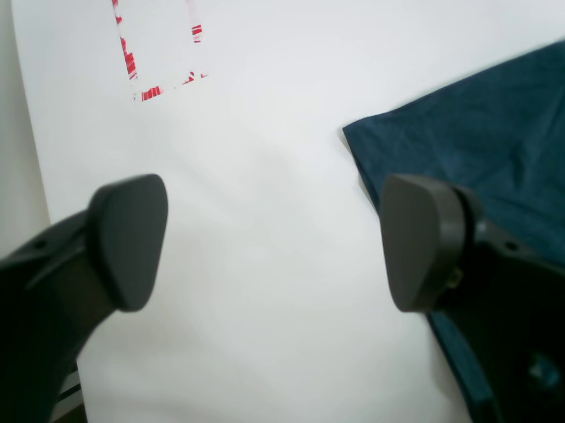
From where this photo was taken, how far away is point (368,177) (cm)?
22.1 centimetres

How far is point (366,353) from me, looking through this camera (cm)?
22.2 centimetres

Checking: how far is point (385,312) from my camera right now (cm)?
21.6 centimetres

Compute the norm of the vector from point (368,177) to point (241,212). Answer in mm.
103 millimetres

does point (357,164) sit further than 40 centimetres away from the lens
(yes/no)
No

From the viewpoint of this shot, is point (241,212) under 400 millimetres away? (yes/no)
Yes

